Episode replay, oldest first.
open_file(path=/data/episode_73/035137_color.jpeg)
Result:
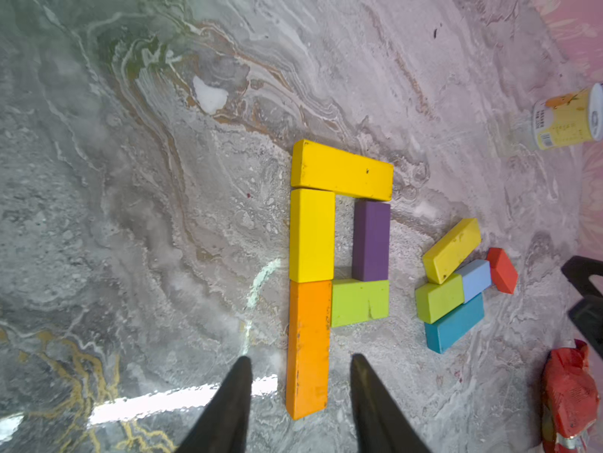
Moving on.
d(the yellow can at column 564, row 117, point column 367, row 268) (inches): 11.9
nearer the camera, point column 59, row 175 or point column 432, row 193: point column 59, row 175
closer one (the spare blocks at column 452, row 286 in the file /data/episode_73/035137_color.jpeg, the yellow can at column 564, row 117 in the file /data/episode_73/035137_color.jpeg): spare blocks
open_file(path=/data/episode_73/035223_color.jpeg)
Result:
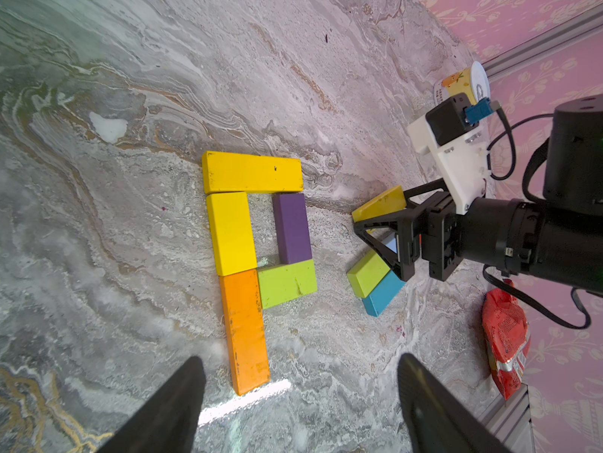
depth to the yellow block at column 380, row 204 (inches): 12.3
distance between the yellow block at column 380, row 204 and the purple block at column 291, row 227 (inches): 5.3
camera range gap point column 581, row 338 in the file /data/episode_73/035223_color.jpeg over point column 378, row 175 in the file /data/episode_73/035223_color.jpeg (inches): 7.7
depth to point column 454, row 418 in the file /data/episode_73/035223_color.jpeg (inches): 2.6
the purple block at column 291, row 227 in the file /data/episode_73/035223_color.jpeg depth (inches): 9.3
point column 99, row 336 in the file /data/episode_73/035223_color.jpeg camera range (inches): 6.4
